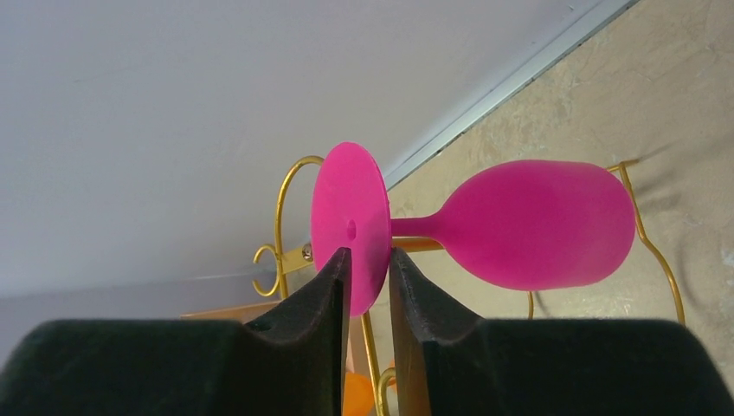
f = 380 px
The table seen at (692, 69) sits 0.33 m from the camera.
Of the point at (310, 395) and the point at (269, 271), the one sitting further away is the point at (269, 271).
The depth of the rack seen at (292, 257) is 0.22 m.
